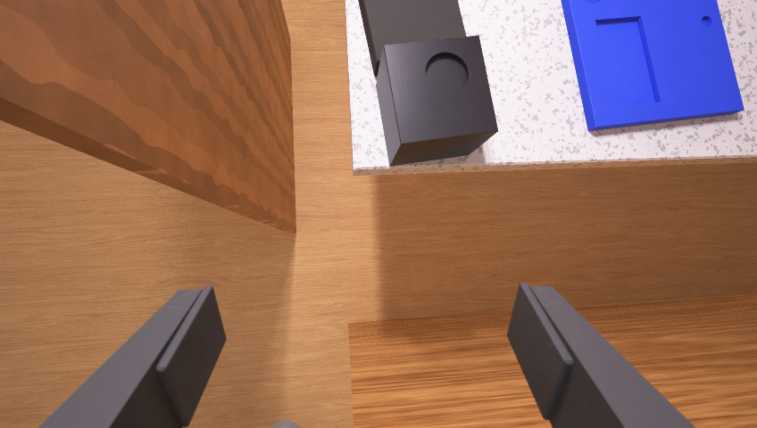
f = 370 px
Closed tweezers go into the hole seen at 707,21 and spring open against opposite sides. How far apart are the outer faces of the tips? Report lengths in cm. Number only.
1.2

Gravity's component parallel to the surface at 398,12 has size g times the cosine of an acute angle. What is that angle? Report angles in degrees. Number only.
90

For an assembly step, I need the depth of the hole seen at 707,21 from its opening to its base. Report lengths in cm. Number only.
0.5

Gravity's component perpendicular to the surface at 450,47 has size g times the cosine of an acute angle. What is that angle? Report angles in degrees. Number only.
1

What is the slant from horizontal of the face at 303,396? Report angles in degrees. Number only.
0

